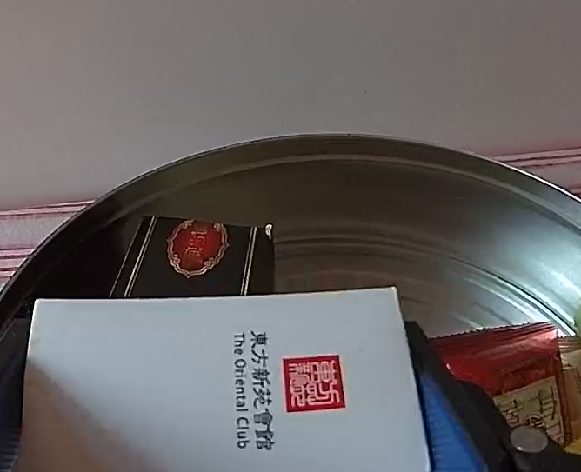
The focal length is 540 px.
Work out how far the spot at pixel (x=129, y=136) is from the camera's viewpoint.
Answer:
About 30 centimetres
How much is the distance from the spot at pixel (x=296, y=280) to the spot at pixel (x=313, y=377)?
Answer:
About 15 centimetres
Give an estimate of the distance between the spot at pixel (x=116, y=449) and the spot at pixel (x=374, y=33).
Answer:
About 27 centimetres
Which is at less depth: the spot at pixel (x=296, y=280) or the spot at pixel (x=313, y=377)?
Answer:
The spot at pixel (x=313, y=377)
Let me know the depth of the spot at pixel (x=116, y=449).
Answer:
About 9 centimetres
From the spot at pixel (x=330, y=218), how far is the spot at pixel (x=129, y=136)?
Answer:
About 13 centimetres
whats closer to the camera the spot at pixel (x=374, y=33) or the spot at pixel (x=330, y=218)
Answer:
The spot at pixel (x=330, y=218)
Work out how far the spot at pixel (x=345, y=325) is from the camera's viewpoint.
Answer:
About 11 centimetres
